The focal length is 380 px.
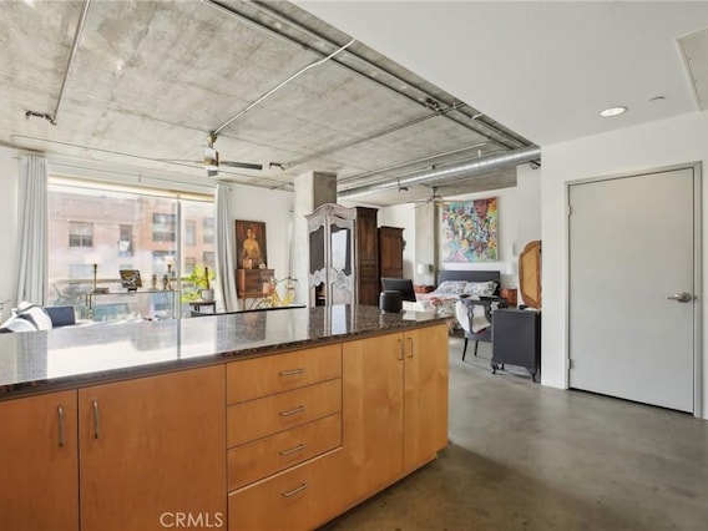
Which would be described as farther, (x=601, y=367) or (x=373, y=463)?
(x=601, y=367)

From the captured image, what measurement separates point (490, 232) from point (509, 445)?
21.2 ft

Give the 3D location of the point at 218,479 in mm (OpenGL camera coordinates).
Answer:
(-519, -817, -1421)

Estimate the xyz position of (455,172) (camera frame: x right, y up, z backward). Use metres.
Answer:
(1.53, 1.41, -5.82)

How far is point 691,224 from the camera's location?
11.1 ft

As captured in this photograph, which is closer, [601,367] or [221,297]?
[601,367]

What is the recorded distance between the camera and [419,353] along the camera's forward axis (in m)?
2.31

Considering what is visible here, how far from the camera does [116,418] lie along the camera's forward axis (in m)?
1.20

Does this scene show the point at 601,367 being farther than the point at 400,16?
Yes

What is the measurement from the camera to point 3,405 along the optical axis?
3.31 feet

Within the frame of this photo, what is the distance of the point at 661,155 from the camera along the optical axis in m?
3.49

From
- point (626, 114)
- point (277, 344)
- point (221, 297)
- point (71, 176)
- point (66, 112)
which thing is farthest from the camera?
point (221, 297)

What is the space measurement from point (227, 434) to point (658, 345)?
383 cm

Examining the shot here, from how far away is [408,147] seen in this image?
17.6 ft

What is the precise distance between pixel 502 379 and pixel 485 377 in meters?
0.19

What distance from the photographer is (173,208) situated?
22.8 feet

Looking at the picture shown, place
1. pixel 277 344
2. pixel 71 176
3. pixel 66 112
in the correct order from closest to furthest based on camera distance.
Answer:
pixel 277 344, pixel 66 112, pixel 71 176

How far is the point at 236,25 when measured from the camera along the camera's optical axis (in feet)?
8.45

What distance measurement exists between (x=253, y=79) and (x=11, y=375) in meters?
2.97

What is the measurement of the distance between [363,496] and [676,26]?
3.05 m

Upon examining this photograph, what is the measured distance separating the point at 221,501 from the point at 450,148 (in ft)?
16.8

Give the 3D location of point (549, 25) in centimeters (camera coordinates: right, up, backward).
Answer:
(105, 130, -210)

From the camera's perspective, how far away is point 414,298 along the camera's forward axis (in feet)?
21.6
